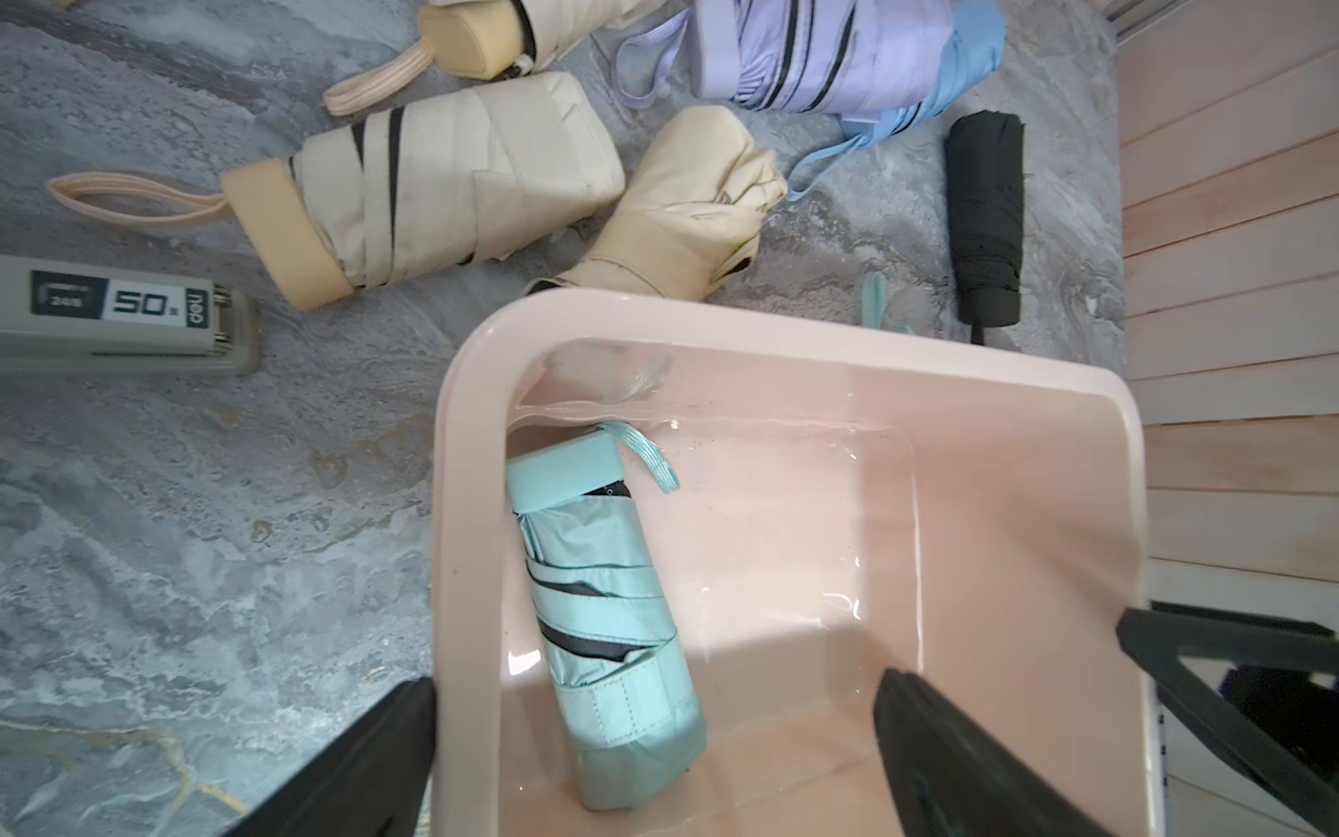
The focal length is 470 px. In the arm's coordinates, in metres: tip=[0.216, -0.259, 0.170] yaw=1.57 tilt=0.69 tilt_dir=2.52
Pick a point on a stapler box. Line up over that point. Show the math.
Stapler box: at (125, 312)
Where the gripper would land: (546, 581)
Gap right in the picture ≈ -0.135 m
Gap up in the picture ≈ 0.091 m
Picture right, in the arm's axes = (cos(yaw), sin(yaw)) = (cos(1.57), sin(1.57)) = (0.001, 1.000)
Picture up, in the arm's axes = (-sin(yaw), cos(yaw)) = (-1.000, 0.001)
Move = gap right * picture right + gap up * picture up = -0.135 * (0.001, 1.000) + 0.091 * (-1.000, 0.001) = (-0.091, -0.135) m
Goal = tip + move = (0.216, -0.259) + (-0.091, -0.135) = (0.125, -0.394) m
Length of the move = sqrt((-0.091)^2 + (-0.135)^2) = 0.163 m
Lined up to begin with (within 0.02 m)? 0.163 >= 0.02, so no
